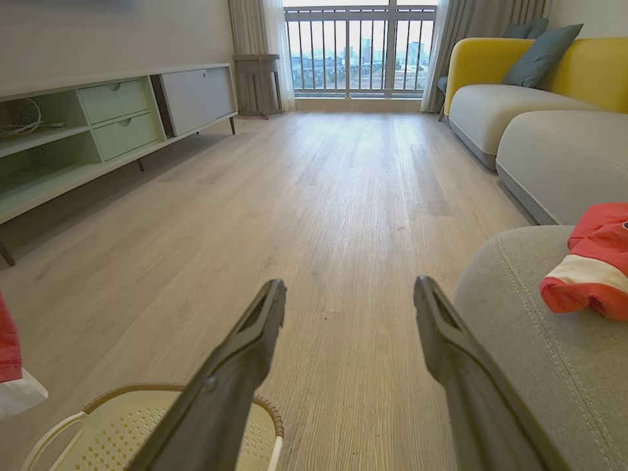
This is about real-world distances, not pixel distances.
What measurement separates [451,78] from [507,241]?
8.905ft

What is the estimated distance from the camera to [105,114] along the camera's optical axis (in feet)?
4.698

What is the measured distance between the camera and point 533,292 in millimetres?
333

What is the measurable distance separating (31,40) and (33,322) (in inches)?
50.64

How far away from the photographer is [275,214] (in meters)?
1.379

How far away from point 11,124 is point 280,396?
1.465m

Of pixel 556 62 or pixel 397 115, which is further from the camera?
pixel 397 115

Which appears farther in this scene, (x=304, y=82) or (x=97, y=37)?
(x=304, y=82)

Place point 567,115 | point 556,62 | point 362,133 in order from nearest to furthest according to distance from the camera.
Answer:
point 567,115, point 556,62, point 362,133

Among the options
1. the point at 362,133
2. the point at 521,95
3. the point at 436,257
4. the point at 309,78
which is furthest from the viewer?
the point at 309,78

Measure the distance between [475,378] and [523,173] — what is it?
1.408 meters

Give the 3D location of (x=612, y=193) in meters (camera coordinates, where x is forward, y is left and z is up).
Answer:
(0.709, -0.726, 0.101)

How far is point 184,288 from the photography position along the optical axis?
984 millimetres

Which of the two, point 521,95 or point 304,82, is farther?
point 304,82

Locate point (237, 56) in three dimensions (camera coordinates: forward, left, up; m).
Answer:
(3.303, 0.762, 1.785)

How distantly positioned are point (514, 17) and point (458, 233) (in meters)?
3.118

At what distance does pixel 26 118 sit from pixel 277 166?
1.098 metres

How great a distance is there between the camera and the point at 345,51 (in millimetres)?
3580

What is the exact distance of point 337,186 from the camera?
161.8cm

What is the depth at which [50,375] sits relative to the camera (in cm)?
74.4

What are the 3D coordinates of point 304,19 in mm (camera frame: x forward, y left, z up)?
(3507, 102, 2343)

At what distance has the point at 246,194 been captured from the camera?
158.4 cm

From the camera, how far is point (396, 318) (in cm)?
79.9
